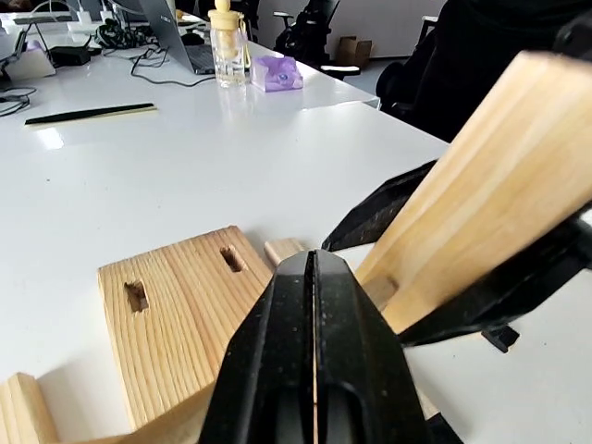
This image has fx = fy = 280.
Compute the real length of the purple tissue box. Tell me briefly. Answer: Physically, the purple tissue box is about 12.9 cm in length.
Report the depth value at the purple tissue box. Tell me briefly. Answer: In camera coordinates, the purple tissue box has a depth of 71.7 cm.
Between the purple tissue box at x=272, y=73 and the bottle at x=228, y=39, what's the distance? Tell me briefly. Answer: Straight-line distance, the purple tissue box at x=272, y=73 to the bottle at x=228, y=39: 12.1 cm.
